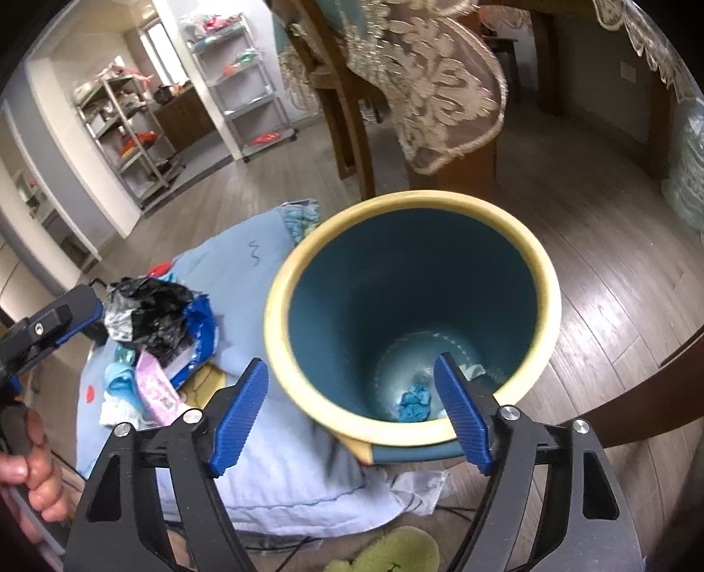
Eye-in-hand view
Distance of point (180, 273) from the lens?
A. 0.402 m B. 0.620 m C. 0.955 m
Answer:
A.
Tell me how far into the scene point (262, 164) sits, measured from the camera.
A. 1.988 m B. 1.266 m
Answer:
B.
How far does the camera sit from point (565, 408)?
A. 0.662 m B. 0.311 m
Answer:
B.
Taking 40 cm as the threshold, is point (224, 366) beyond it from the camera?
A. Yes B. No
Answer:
B.
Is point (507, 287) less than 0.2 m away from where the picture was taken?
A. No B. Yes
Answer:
A.
